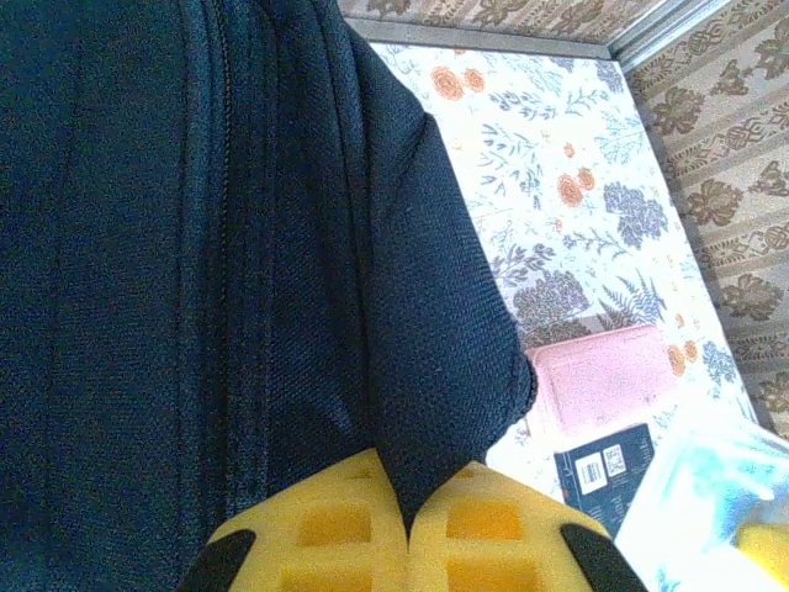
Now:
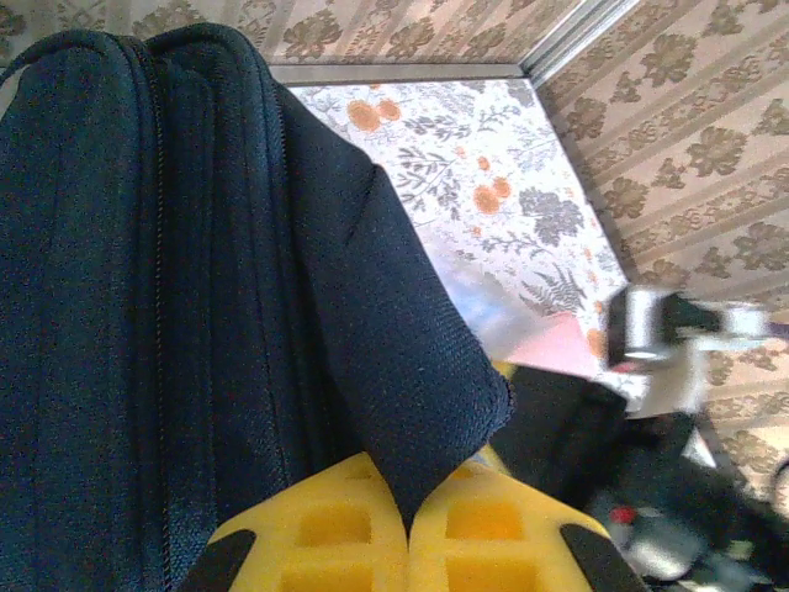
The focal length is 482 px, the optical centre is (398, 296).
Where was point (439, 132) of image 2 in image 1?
[525, 110]
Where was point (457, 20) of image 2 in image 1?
out of view
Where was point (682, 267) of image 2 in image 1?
[773, 284]
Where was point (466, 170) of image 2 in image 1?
[551, 156]
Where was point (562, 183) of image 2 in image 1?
[648, 180]
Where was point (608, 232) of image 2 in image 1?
[691, 239]
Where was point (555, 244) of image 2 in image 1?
[637, 247]
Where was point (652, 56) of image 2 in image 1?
[772, 42]
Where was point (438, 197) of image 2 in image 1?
[520, 183]
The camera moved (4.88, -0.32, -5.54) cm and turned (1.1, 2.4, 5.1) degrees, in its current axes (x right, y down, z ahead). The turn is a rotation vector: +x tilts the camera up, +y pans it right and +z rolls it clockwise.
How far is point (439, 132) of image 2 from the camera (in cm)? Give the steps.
Same point in image 1: (525, 110)
Lens distortion: small
With the camera's turn undone = (525, 110) rotated by (-1.1, -2.4, -5.1) degrees = (487, 113)
Shift in x = 487 − 439 = 48 px
Pixels from centre = 487 − 398 = 89 px
Depth = (focal length × move right − pixels from centre × move ahead) ÷ shift = (482 × 4.88 − 89 × (-5.54)) ÷ 48 = (2352.16 − (-493.06)) ÷ 48 = 2845.22 ÷ 48 = 59.3 cm
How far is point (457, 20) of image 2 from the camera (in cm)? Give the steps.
Same point in image 1: out of view, so can't triangulate
Estimated depth ≈ 59.0 cm
